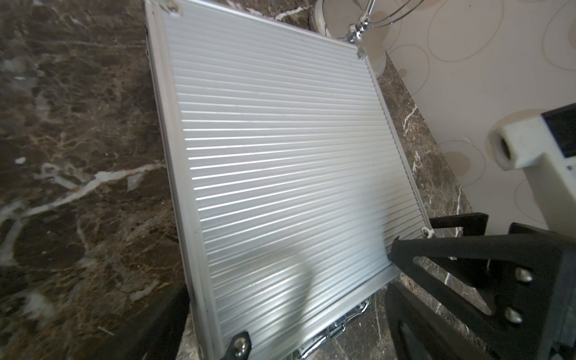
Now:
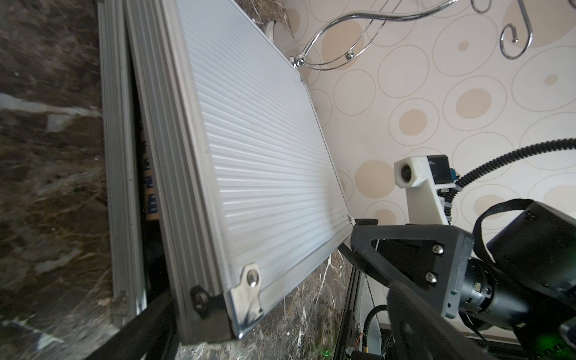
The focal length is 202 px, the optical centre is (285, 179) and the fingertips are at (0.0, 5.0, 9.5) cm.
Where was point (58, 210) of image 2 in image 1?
[141, 250]
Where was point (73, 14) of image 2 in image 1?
[136, 92]
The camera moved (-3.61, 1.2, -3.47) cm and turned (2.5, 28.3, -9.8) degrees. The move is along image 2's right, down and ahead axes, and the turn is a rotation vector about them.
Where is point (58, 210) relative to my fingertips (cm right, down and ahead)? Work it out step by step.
In image 1: (141, 250)
Lens distortion: small
Corrected for the turn = (141, 250) rotated by (-2.5, -28.3, 9.8) degrees = (-163, 266)
Shift in x = -163 - 58 = -221 px
Pixels from centre = -163 - 285 = -448 px
Depth = (focal length * move right - pixels from centre * move ahead) / shift = (202 * (-3.61) - (-448) * (-3.47)) / (-221) = (-729.22 - 1554.56) / (-221) = -2283.78 / (-221) = 10.3 cm
Right of the camera = (x - centre x) * depth / focal length = (58 - 285) * 10.3 / 202 = -11.6 cm
Down from the camera = (y - centre y) * depth / focal length = (210 - 179) * 10.3 / 202 = 1.6 cm
From the fingertips = (right, down, depth) - fingertips = (-11.6, 1.6, 10.3) - (0.0, 5.0, 9.5) = (-11.6, -3.4, 0.8) cm
Is that point where the fingertips would close? no
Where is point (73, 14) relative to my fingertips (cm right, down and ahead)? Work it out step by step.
In image 1: (136, 92)
Lens distortion: small
Corrected for the turn = (136, 92) rotated by (-2.5, -28.3, 9.8) degrees = (-86, -16)
Shift in x = -86 - 73 = -159 px
Pixels from centre = -86 - 285 = -371 px
Depth = (focal length * move right - pixels from centre * move ahead) / shift = (202 * (-3.61) - (-371) * (-3.47)) / (-159) = (-729.22 - 1287.37) / (-159) = -2016.59 / (-159) = 12.7 cm
Right of the camera: about -13.4 cm
Down from the camera: about -9.8 cm
From the fingertips = (right, down, depth) - fingertips = (-13.4, -9.8, 12.7) - (0.0, 5.0, 9.5) = (-13.4, -14.8, 3.2) cm
Is that point where the fingertips would close? no
